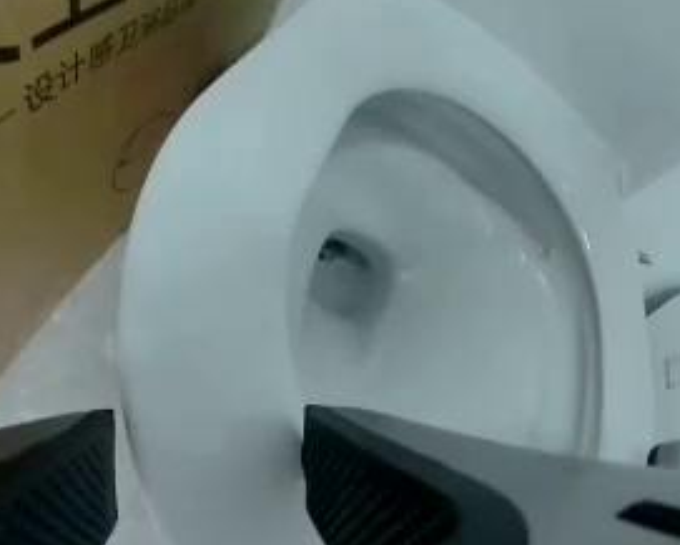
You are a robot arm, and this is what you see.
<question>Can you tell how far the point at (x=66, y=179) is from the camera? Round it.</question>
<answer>Somewhere near 24 cm.</answer>
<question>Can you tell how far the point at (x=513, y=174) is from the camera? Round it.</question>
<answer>Somewhere near 33 cm.</answer>
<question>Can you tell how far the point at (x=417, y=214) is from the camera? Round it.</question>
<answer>Somewhere near 40 cm.</answer>
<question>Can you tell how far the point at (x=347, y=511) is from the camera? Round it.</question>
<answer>Somewhere near 8 cm.</answer>
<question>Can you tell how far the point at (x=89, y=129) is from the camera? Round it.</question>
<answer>Somewhere near 23 cm.</answer>
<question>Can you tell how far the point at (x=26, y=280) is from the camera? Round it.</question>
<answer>Somewhere near 27 cm.</answer>
